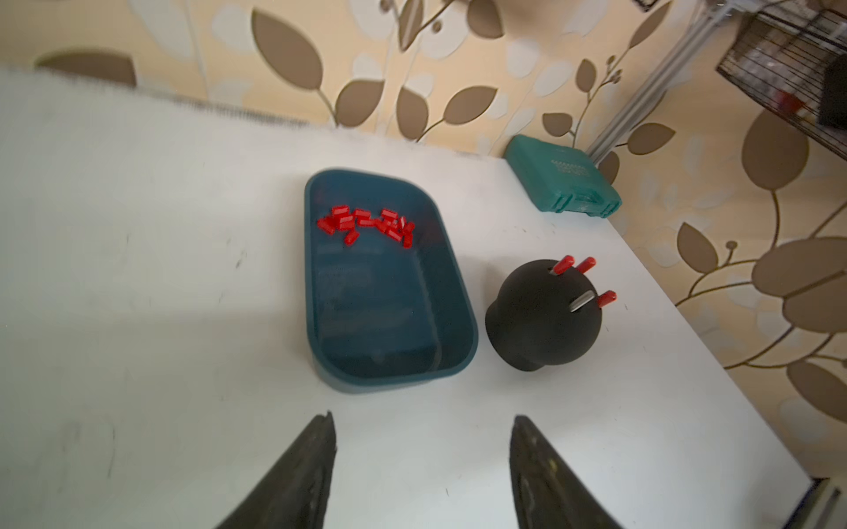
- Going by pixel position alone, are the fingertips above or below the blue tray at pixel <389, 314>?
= below
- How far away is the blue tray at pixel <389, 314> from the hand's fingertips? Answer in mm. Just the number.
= 253
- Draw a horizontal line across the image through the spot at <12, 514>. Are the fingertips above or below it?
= above
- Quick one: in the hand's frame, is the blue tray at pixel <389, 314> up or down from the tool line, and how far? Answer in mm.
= down by 118
